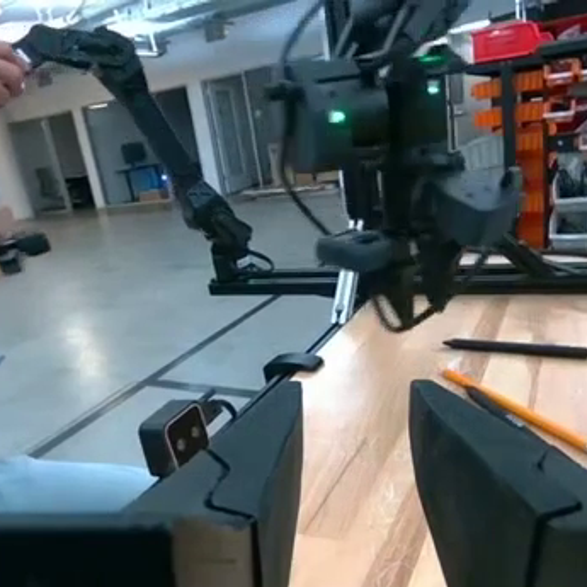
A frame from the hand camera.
What's the approach distance from the fingertips to the orange pencil? Answer in a sentence.

Depth-wise, along the approach, the orange pencil lies in front of the fingers by 241 mm.

With respect to the gripper, is the orange pencil located on the left or on the right? Answer in a sentence.

To bring the tool in line with the orange pencil, nudge it right.

In the end effector frame, what up/down move lines me up with the orange pencil? Answer in a sentence.

In the gripper's frame, the orange pencil's up/down displacement from the approach line is 166 mm down.

